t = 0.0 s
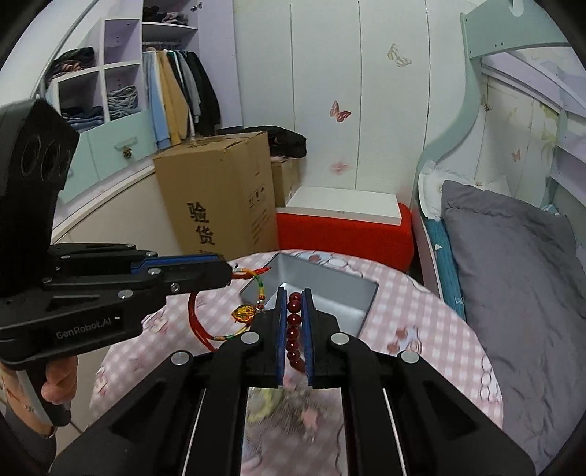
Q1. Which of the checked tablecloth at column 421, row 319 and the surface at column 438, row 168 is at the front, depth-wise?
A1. The checked tablecloth at column 421, row 319

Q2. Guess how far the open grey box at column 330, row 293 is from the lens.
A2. About 30.6 cm

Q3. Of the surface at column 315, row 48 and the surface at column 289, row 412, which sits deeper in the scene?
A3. The surface at column 315, row 48

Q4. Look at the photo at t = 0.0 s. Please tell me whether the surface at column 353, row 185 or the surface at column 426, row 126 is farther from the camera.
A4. The surface at column 353, row 185

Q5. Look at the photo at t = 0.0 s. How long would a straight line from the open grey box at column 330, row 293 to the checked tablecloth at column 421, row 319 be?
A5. About 14.2 cm

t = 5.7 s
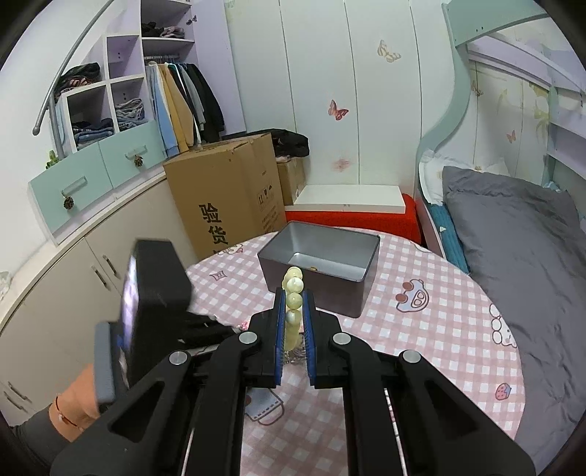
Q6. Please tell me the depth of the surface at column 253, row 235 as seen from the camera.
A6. About 97.0 cm

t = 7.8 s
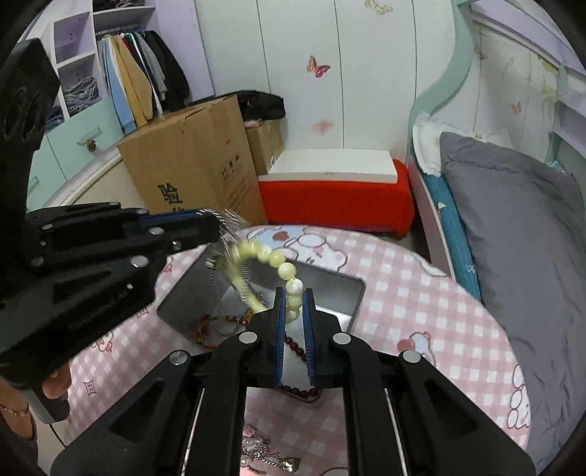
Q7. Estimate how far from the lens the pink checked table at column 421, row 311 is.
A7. About 19.0 cm

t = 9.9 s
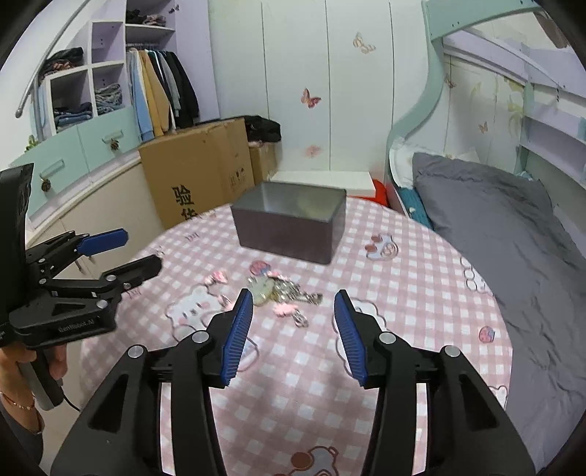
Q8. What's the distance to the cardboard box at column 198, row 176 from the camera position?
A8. About 85.2 cm

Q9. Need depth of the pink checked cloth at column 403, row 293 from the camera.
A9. About 23.7 cm

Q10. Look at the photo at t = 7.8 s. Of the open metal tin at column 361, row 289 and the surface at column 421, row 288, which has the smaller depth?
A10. The open metal tin at column 361, row 289

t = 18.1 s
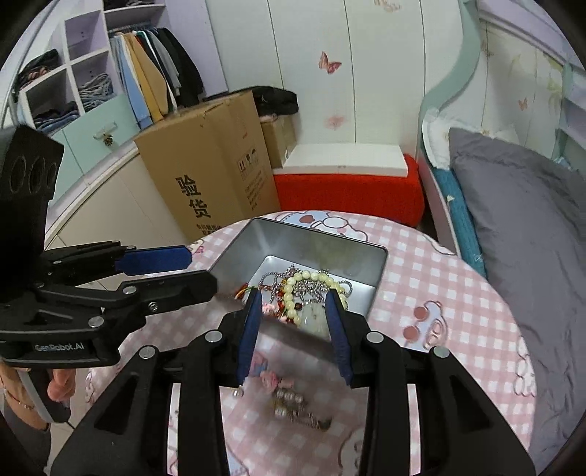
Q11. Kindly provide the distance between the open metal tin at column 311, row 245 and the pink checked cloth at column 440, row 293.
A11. About 15.4 cm

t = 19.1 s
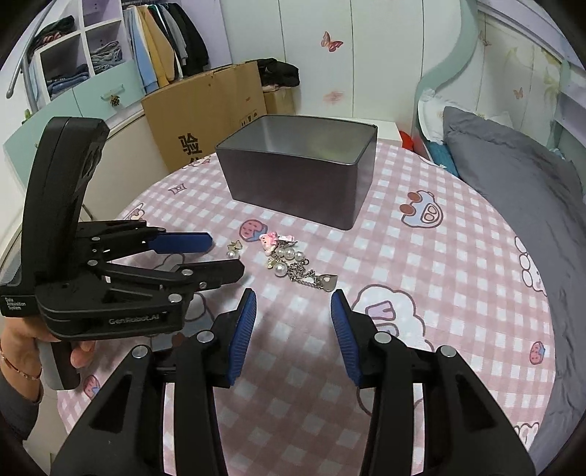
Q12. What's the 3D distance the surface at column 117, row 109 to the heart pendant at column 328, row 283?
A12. About 113.5 cm

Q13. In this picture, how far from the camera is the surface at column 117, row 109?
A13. About 66.4 cm

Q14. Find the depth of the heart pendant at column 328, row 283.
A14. About 16.6 cm

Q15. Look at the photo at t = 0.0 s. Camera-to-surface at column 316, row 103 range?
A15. About 113.9 cm

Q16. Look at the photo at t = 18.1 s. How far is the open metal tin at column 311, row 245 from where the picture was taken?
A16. About 22.8 cm

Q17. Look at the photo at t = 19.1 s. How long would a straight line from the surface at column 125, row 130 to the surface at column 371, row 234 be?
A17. About 101.6 cm

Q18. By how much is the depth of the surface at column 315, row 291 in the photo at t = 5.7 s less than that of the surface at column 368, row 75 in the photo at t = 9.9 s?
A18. 76.0 cm

